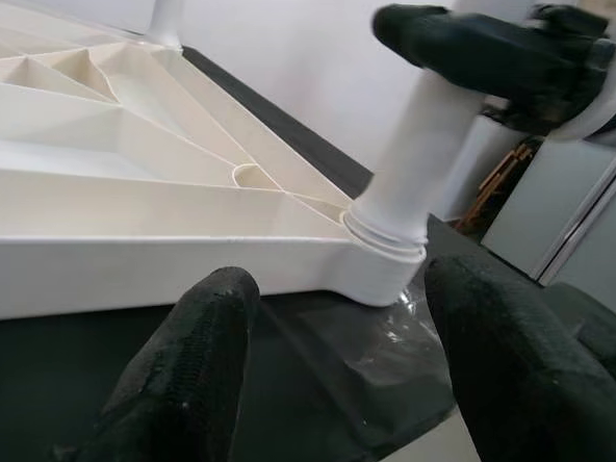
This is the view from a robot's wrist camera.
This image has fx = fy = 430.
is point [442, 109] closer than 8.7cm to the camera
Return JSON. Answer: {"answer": false}
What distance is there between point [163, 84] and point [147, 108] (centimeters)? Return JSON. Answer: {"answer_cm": 5.3}
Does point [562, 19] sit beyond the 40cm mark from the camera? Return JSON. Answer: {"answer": false}
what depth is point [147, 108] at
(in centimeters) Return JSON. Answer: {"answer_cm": 39.1}
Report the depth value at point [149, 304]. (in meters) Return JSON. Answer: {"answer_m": 0.187}
